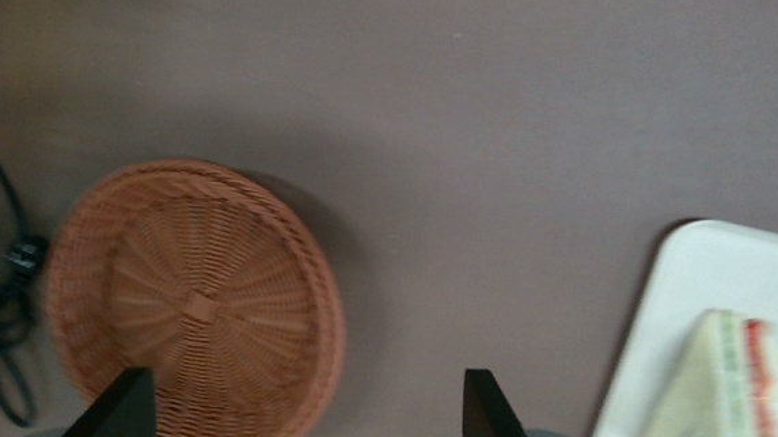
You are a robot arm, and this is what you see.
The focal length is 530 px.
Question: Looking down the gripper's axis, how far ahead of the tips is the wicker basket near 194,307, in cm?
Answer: 34.0 centimeters.

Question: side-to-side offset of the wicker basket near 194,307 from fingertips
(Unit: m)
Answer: 0.141 meters to the left.

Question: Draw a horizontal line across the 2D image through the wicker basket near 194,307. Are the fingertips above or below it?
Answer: Below.

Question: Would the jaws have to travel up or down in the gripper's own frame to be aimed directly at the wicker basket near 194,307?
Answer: Down.

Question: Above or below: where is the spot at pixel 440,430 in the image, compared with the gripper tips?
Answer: Below.

